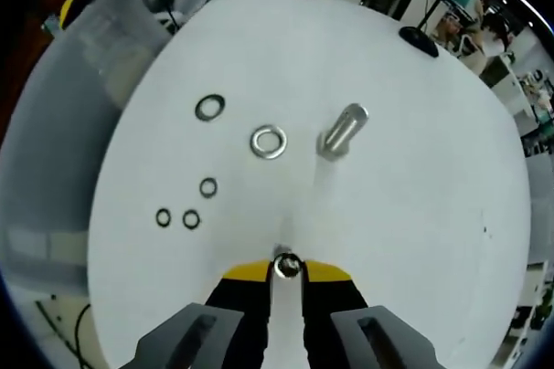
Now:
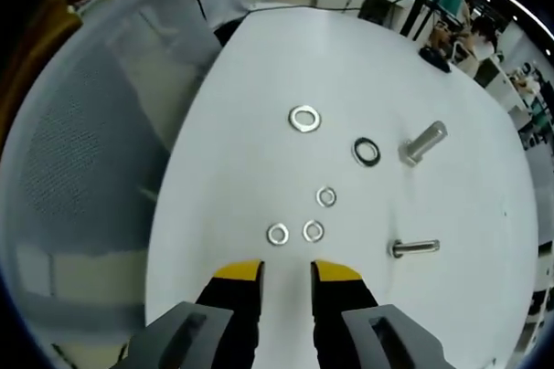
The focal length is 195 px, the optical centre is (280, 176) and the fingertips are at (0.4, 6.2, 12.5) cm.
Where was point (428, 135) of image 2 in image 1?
[346, 122]
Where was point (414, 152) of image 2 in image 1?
[335, 143]
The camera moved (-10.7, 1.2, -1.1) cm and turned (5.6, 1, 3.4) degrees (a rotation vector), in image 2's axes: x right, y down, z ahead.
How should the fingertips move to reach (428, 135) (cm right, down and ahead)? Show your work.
In image 1: (346, 122)
Lens distortion: too large to triangulate
Estimated depth ≈ 15.1 cm
Right of the camera ≈ 14.9 cm
Down from the camera ≈ -4.2 cm
From the fingertips = (right, down, depth) - fingertips = (14.9, -4.2, 15.1) - (0.4, 6.2, 12.5) = (14.5, -10.4, 2.6) cm
Would the fingertips close on that exact spot? no
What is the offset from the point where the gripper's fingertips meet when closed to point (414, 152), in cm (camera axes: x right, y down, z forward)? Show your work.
In image 1: (335, 143)
Lens distortion: too large to triangulate
Estimated depth ≈ 17.7 cm
Right of the camera ≈ 14.9 cm
Down from the camera ≈ -2.8 cm
From the fingertips = (right, down, depth) - fingertips = (14.9, -2.8, 17.7) - (0.4, 6.2, 12.5) = (14.5, -9.0, 5.2) cm
Would the fingertips close on that exact spot? no
